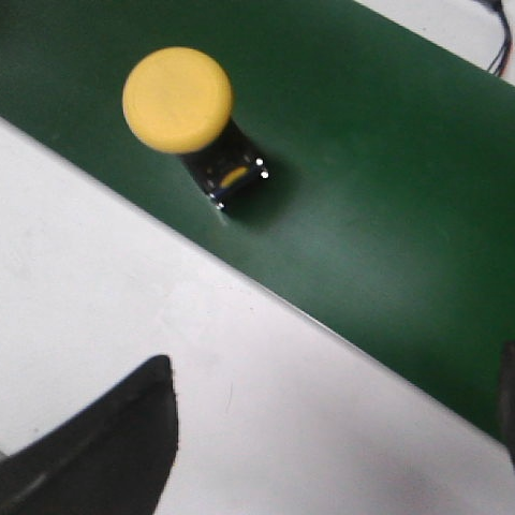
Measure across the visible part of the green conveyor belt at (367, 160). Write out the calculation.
Physical size ≈ 14.4 cm
Edges: (291, 302), (430, 44)
Size in pixels = √((430 - 291)² + (302 - 44)²) = 293 px
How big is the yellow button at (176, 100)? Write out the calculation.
Physical size ≈ 3.6 cm
Edges: (122, 100), (232, 100)
Size in pixels = 232 - 122 = 110 px
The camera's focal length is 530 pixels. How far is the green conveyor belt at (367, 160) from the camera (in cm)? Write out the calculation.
Depth = focal length × physical size / size in pixels = 530 × 14.4 / 293 = 26.0 cm
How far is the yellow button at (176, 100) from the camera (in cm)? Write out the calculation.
Depth = focal length × physical size / size in pixels = 530 × 3.6 / 110 = 17.3 cm
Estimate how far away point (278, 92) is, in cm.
26.2
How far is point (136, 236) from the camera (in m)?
0.320
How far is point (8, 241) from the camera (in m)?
0.321
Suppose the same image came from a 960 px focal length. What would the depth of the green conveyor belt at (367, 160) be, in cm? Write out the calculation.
Depth = focal length × physical size / size in pixels = 960 × 14.4 / 293 = 47.2 cm
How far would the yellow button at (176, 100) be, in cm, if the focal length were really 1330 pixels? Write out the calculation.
Depth = focal length × physical size / size in pixels = 1330 × 3.6 / 110 = 43.5 cm
